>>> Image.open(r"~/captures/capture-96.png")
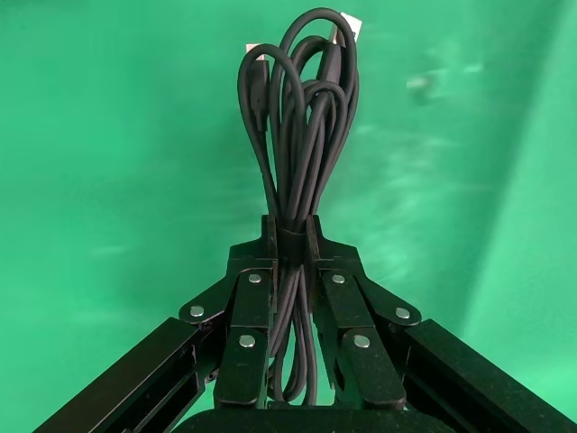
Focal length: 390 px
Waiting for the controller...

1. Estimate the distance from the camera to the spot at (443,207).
I'd say 216 mm.
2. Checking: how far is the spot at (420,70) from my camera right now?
It's roughly 200 mm from the lens.
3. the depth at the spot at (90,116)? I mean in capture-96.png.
I'd say 211 mm.
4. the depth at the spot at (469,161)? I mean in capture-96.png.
Estimated at 211 mm.
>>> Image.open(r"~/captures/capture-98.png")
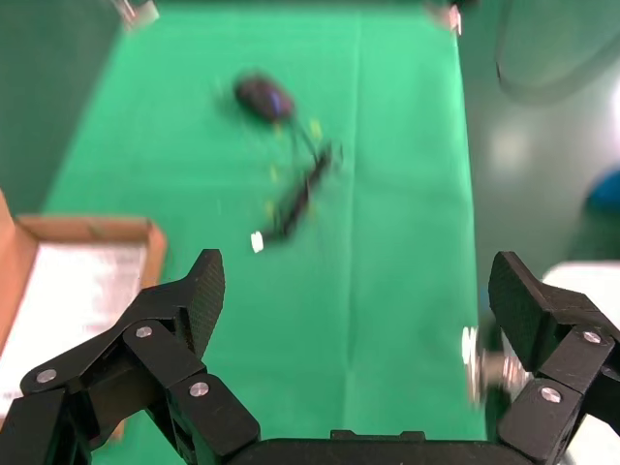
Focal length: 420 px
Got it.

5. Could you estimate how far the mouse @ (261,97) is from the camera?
That's 605 mm.
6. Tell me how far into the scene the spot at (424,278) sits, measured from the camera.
About 489 mm.
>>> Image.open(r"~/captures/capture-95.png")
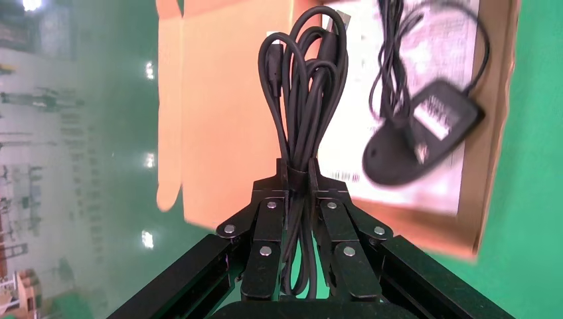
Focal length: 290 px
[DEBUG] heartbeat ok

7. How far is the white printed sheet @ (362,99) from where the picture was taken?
I'd say 289 mm.
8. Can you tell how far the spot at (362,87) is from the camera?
The camera is 288 mm from the spot at (362,87).
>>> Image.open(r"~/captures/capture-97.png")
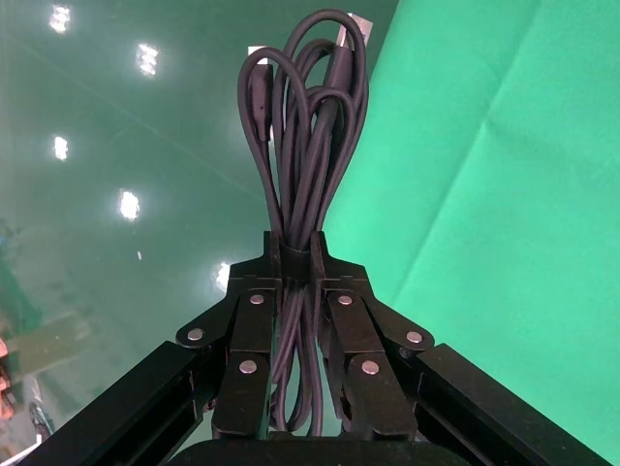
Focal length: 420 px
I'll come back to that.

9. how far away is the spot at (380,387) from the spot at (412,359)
I get 18 mm.
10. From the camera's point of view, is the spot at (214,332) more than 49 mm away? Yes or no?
yes
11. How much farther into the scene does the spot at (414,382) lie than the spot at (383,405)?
I'd say 21 mm.
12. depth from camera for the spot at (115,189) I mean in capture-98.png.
Estimated at 586 mm.
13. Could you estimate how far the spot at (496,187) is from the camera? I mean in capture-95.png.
235 mm or so.
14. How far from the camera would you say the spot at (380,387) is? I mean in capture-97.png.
I'd estimate 90 mm.
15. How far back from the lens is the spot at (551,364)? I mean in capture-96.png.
About 230 mm from the camera.
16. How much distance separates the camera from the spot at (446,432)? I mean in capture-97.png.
Roughly 99 mm from the viewpoint.
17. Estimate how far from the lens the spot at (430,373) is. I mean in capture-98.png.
Close to 440 mm.
